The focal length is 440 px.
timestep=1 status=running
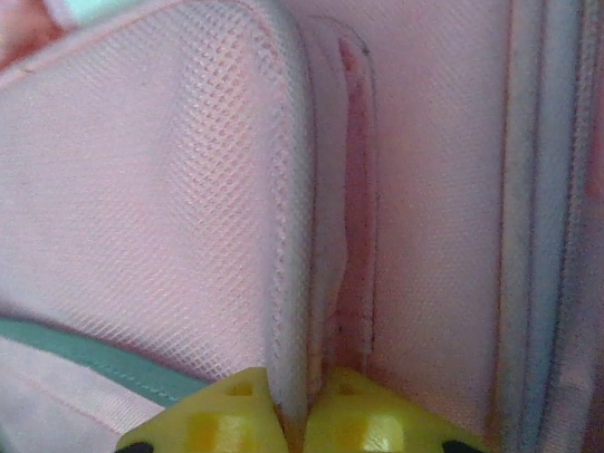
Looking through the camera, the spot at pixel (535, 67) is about 77 mm away.
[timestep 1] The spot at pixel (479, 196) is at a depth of 85 mm.
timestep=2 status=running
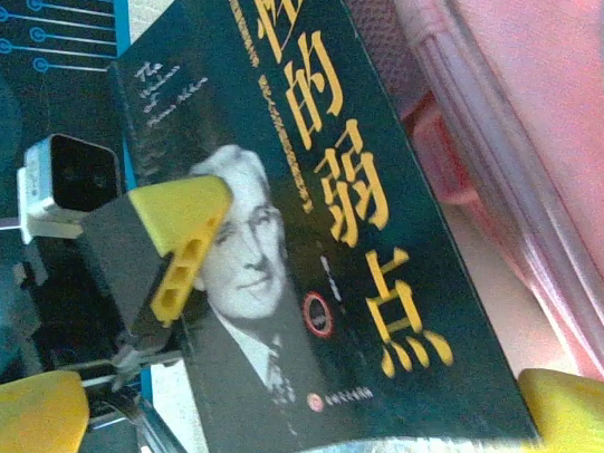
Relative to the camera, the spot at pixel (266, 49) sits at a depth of 158 mm.
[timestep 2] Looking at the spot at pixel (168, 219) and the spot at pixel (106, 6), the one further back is the spot at pixel (106, 6).
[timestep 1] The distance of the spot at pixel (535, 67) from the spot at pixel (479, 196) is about 24 mm.
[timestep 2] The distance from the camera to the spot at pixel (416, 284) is 113 mm.
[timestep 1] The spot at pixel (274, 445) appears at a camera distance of 62 mm.
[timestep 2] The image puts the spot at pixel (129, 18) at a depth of 581 mm.
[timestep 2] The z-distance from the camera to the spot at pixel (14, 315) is 179 mm.
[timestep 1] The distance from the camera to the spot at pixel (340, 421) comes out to 71 mm.
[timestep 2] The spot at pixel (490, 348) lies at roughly 97 mm from the camera.
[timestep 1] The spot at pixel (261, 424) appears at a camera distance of 69 mm.
